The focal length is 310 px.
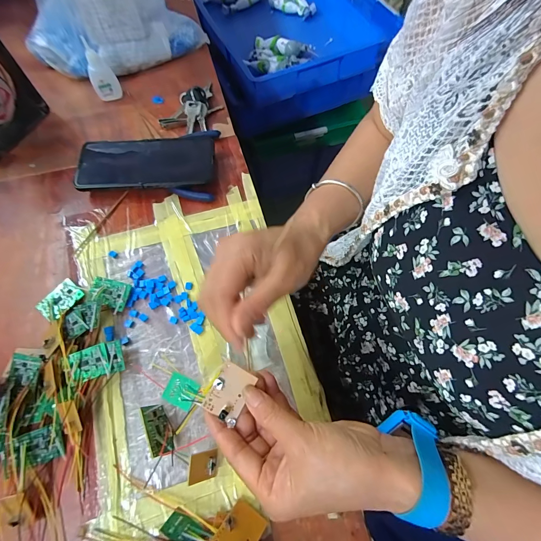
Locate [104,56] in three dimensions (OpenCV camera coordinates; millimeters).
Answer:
(-262, -339, 489)

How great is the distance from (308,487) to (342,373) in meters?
0.175

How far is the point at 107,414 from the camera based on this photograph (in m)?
0.302

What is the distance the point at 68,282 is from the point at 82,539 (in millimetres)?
244

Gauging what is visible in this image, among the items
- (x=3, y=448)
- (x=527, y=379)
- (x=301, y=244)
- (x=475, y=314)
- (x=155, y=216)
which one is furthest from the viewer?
(x=155, y=216)

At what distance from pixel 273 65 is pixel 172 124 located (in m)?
0.505

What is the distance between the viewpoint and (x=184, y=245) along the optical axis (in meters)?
0.375

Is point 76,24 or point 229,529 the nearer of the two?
point 229,529

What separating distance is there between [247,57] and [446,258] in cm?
89.6

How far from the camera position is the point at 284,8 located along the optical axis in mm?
981

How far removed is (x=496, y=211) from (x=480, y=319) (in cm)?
6.4

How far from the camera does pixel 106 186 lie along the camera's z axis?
0.399 m

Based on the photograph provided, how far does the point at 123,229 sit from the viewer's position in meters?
0.393

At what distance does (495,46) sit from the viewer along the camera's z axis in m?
0.165

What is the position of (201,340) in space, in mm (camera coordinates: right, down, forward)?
(-73, 75, 328)

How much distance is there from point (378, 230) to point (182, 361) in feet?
0.758

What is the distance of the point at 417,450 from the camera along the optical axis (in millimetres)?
216

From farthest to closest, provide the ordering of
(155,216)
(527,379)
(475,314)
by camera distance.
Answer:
(155,216) → (475,314) → (527,379)

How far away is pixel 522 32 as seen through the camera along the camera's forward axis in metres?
0.157

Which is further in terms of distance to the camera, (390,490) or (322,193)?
(322,193)

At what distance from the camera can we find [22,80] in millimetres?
452

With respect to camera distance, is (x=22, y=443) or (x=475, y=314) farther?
(x=22, y=443)

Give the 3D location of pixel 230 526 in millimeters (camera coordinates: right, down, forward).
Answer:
(-32, 209, 252)
